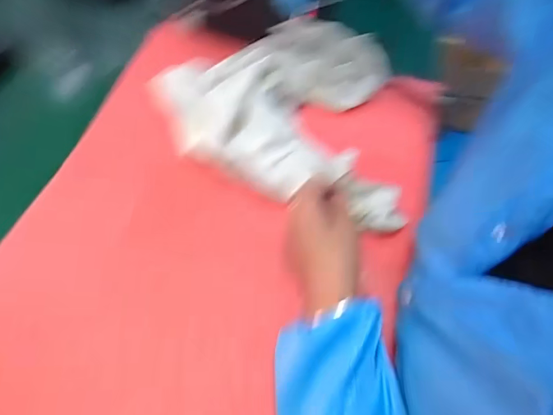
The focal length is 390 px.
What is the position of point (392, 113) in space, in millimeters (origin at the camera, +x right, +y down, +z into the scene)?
(163, -132, 547)

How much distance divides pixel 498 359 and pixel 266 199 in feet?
0.92

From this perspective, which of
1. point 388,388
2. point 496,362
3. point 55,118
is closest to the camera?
point 496,362

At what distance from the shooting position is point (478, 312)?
0.24m

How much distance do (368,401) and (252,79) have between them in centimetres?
38.4

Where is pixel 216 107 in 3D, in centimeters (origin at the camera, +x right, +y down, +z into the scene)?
(-7.5, -12.4, 48.3)

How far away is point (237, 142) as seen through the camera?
454 millimetres

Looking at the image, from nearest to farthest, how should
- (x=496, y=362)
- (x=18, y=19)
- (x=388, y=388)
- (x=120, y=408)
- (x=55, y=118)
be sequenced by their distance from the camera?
(x=496, y=362) < (x=388, y=388) < (x=120, y=408) < (x=55, y=118) < (x=18, y=19)

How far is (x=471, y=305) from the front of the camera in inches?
9.62

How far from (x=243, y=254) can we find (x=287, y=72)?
9.82 inches

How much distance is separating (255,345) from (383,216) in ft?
0.65

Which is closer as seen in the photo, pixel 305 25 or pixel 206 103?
pixel 206 103

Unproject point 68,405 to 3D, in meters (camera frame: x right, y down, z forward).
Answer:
(-0.186, 0.178, 0.350)

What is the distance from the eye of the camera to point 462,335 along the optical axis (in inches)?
9.55

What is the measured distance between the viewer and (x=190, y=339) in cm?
41.5

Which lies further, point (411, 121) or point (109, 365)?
point (411, 121)

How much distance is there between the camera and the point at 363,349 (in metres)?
0.30

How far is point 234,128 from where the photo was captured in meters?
0.46

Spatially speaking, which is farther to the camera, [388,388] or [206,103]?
[206,103]

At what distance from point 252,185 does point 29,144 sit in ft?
1.28

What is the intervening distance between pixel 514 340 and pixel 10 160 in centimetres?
66.5

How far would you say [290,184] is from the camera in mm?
442

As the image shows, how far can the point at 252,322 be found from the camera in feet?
1.41
